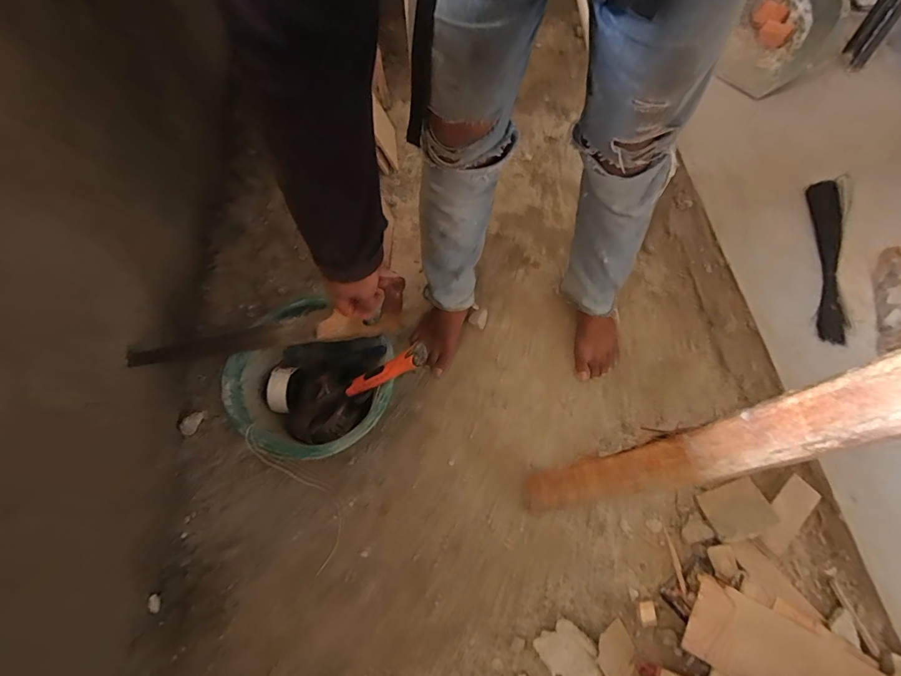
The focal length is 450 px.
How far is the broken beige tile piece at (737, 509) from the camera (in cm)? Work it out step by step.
Edge pixels: (721, 485), (754, 537)
Real size parallel to the image plane ≈ 11.0 cm
Size in pixels = sqrt((754 - 721)^2 + (537 - 485)^2) = 62 px
Distance = focal length * real size / size in pixels = 450 * 11.0 / 62 = 79.8 cm
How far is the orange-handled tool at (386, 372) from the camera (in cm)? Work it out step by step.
Edge pixels: (346, 395), (426, 349)
Real size parallel to the image plane ≈ 14.3 cm
Size in pixels = sqrt((426 - 346)^2 + (395 - 349)^2) = 92 px
Distance = focal length * real size / size in pixels = 450 * 14.3 / 92 = 69.9 cm
